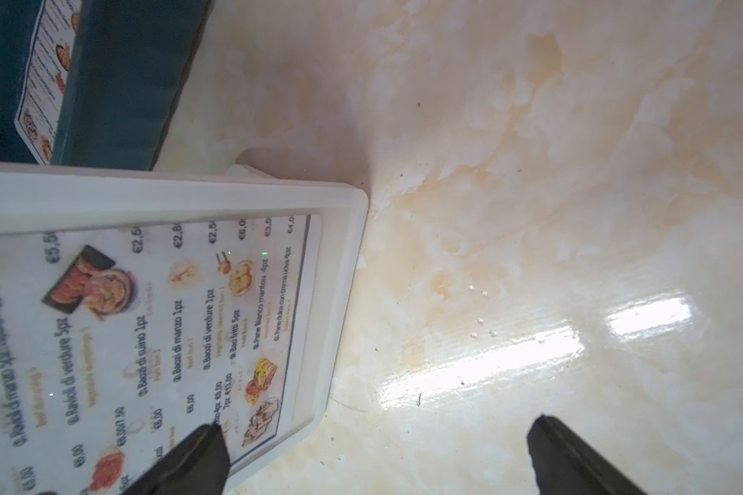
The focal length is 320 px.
In the displayed image, does the curled menu @ 105,340 lie down or up relative to the white menu holder @ 11,185?
=> down
Spatially speaking, is the gripper on the right-hand side of the curled menu @ 105,340?
=> Yes
Which horizontal direction must the white menu holder @ 11,185 itself travel to be centred in the picture?
=> right
